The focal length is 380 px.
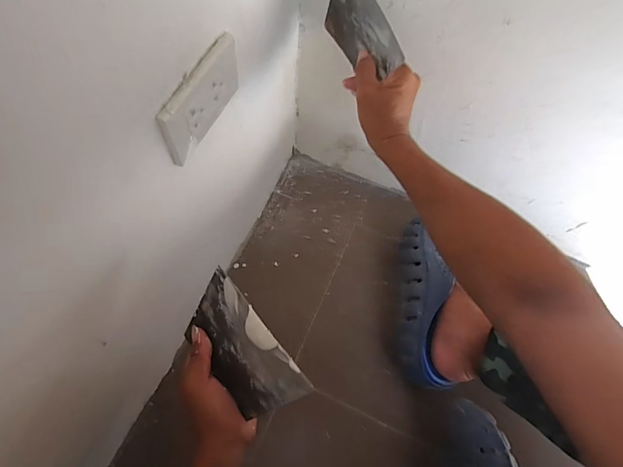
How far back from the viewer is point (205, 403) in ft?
1.181

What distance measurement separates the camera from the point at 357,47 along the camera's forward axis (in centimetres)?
50.2

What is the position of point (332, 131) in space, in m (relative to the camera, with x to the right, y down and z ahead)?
(0.037, -0.192, 0.715)

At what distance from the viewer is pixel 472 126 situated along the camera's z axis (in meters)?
0.574

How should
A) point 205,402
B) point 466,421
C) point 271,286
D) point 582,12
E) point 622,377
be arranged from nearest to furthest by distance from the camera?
point 622,377
point 205,402
point 582,12
point 466,421
point 271,286

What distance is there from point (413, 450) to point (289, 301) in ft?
0.925

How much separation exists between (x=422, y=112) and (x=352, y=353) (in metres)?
0.388

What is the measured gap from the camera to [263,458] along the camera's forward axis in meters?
0.555

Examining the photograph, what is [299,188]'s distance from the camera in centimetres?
76.8

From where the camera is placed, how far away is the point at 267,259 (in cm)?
68.3

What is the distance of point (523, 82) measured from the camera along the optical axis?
1.627 feet

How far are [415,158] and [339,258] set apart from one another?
29.0cm

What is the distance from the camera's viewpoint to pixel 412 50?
506 mm

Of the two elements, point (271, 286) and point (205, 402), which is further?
point (271, 286)

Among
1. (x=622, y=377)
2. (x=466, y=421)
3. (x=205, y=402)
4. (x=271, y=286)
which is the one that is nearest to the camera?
(x=622, y=377)

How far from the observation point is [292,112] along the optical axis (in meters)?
0.683

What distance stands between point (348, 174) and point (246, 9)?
440 millimetres

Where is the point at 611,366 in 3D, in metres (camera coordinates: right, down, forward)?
(0.208, 0.093, 0.285)

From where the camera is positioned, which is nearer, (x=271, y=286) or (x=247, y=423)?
(x=247, y=423)

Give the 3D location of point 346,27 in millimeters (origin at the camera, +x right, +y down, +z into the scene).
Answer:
(44, -271, 505)

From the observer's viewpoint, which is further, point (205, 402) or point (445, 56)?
point (445, 56)

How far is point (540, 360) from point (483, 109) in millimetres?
356

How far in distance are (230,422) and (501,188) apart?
0.554 metres
